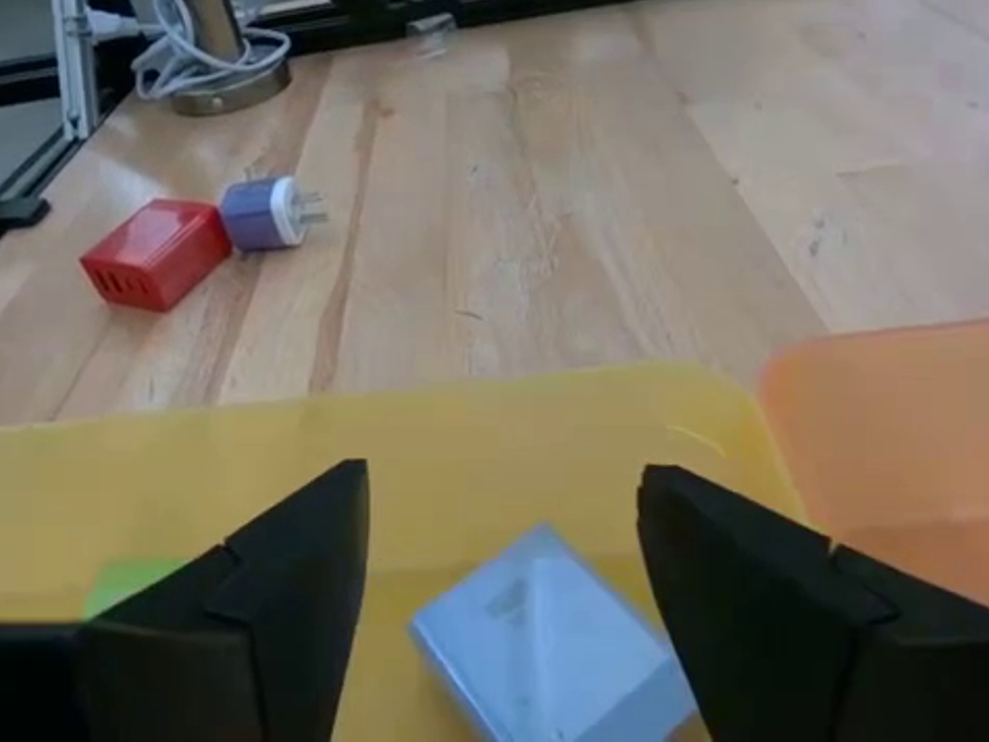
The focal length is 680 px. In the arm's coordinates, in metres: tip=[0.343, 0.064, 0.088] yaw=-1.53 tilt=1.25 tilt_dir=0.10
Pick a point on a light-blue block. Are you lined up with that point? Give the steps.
Light-blue block: pixel (548, 638)
Spot straight below the gripper: (539, 674)
Error right in the picture ≈ 0.002 m
Error up in the picture ≈ 0.009 m
Picture right, in the arm's axes = (cos(yaw), sin(yaw)) = (cos(-1.53), sin(-1.53)) = (0.041, -0.999)
Picture up, in the arm's axes = (-sin(yaw), cos(yaw)) = (0.999, 0.041)
Move = error right · picture right + error up · picture up = 0.002 · (0.041, -0.999) + 0.009 · (0.999, 0.041) = (0.009, -0.002) m
New position = tip + move = (0.343, 0.064) + (0.009, -0.002) = (0.352, 0.062) m
Distance to move = √(0.009² + (-0.002)²) = 0.009 m
Lined up (within 0.02 m)? 0.009 < 0.02, so yes
